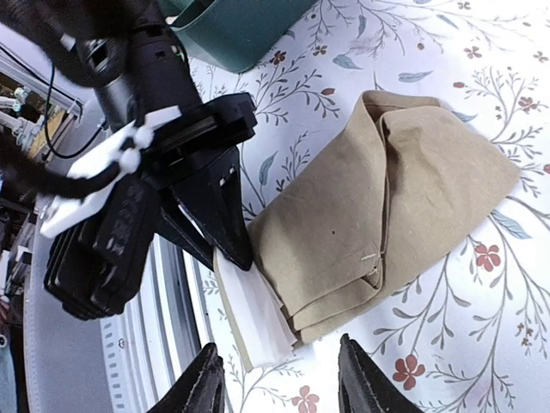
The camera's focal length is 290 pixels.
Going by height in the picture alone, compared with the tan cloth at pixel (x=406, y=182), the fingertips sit lower.
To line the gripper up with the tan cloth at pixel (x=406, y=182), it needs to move 7.1cm to the right.
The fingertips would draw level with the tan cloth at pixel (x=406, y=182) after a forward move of 7.9cm.
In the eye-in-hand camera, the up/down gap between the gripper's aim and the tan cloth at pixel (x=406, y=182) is 3.4cm up.
